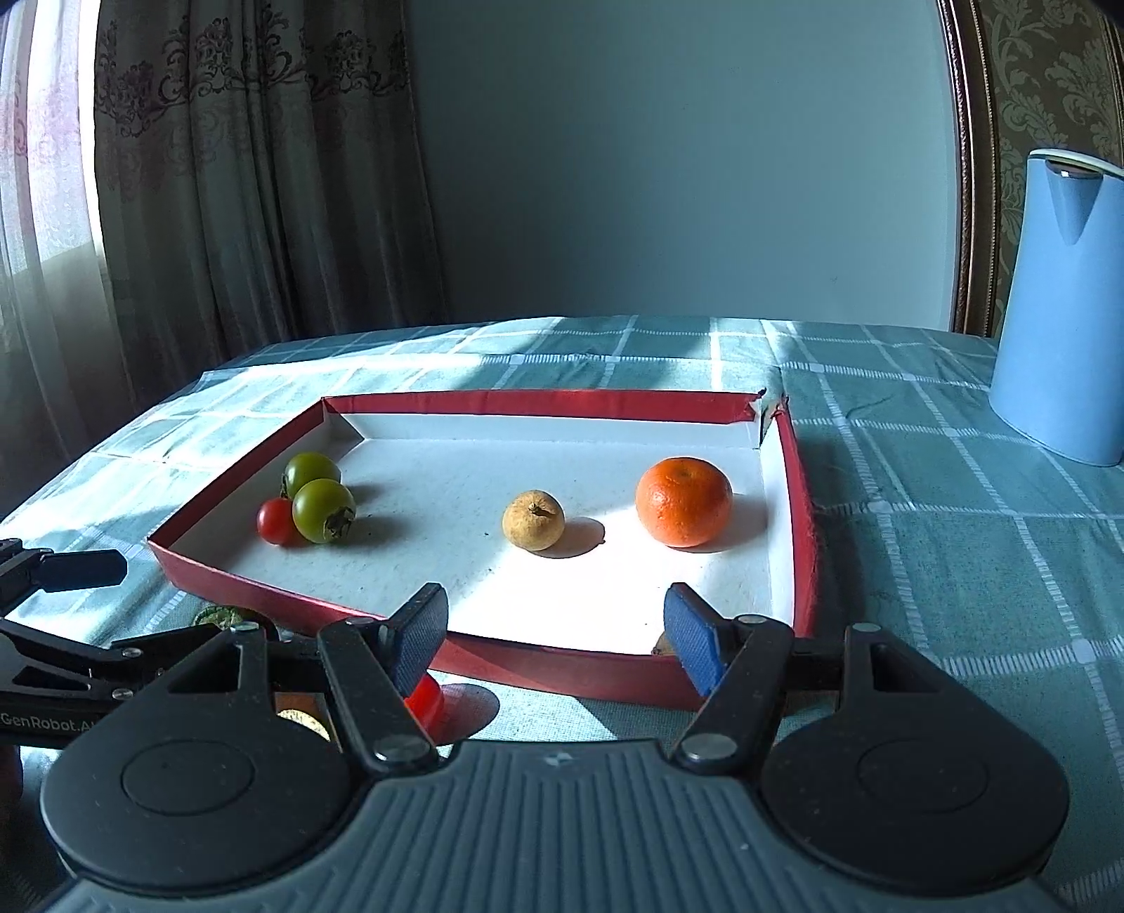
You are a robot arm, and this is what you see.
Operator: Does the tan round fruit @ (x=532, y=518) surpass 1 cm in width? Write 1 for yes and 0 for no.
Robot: 1
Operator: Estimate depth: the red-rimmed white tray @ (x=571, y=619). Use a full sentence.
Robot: From the lens, the red-rimmed white tray @ (x=571, y=619) is about 20.9 cm away.
